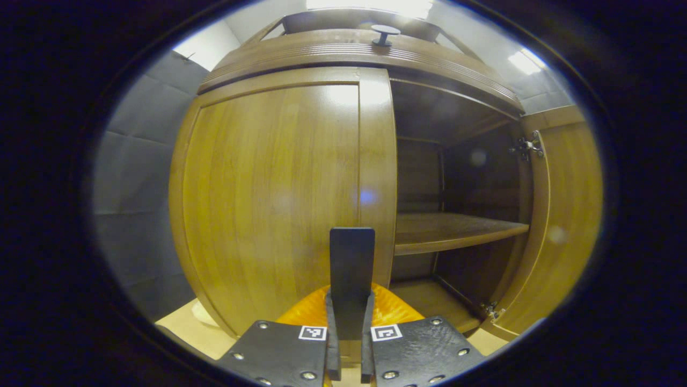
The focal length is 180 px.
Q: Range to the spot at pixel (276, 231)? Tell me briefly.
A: Its depth is about 11.6 centimeters.
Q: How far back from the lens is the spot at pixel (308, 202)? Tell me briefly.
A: 11.5 centimeters, roughly.
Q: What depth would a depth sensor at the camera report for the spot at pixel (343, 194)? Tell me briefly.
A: Roughly 11.5 centimeters from the viewpoint.
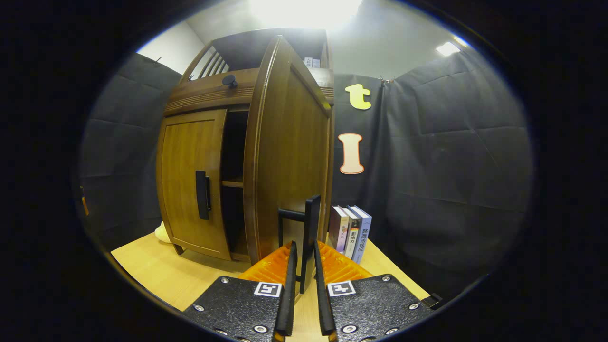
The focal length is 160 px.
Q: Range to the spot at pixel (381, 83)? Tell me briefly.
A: Its depth is about 95.9 centimeters.
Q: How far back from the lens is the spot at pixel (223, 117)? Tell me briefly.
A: 32.6 centimeters, roughly.
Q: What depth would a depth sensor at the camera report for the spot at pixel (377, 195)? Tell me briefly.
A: Roughly 92.0 centimeters from the viewpoint.
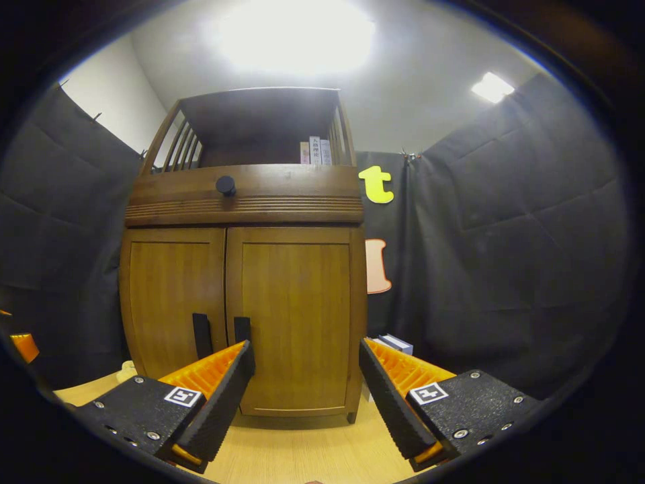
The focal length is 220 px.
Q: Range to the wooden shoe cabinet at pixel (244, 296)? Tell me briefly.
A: Its depth is about 36.7 centimeters.
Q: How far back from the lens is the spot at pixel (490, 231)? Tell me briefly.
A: 64.8 centimeters, roughly.
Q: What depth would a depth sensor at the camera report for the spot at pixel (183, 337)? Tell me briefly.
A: Roughly 32.6 centimeters from the viewpoint.
